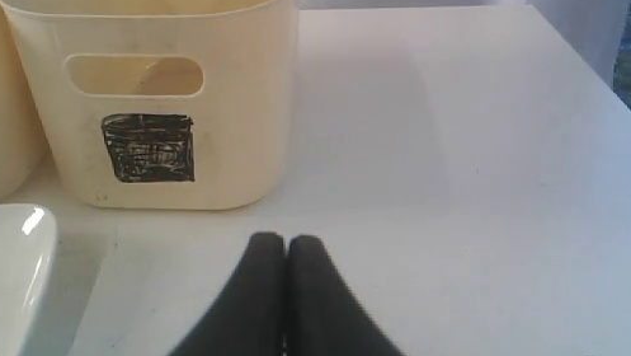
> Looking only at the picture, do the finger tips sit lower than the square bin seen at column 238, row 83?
Yes.
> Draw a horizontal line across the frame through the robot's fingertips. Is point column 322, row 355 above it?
No.
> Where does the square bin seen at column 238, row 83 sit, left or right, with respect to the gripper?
Easy: left.
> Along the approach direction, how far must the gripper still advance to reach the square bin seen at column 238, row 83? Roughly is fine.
Looks like 8 inches.
